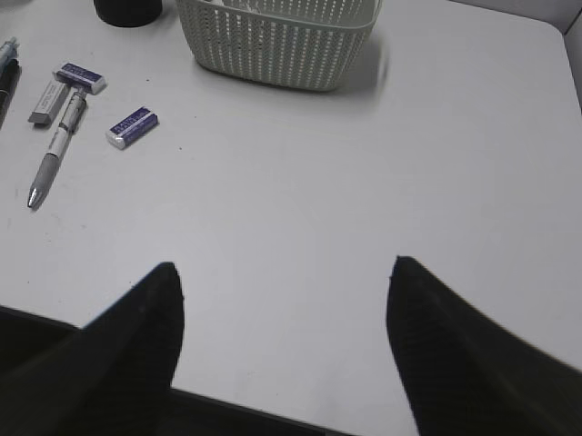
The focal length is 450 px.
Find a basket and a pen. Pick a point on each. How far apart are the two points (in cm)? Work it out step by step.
Basket: at (283, 41), depth ≈ 43.7 cm
Pen: at (55, 154), depth ≈ 40.5 cm
Gap in the image plane ≈ 23.4 cm
Depth gap = 43.7 − 40.5 = 3.2 cm
Straight-line distance = √(gap in the image plane² + depth gap²) = √(23.4² + 3.2²) = 23.6 cm
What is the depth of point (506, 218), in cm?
42.6
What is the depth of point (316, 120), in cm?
47.6
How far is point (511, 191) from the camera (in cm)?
44.6
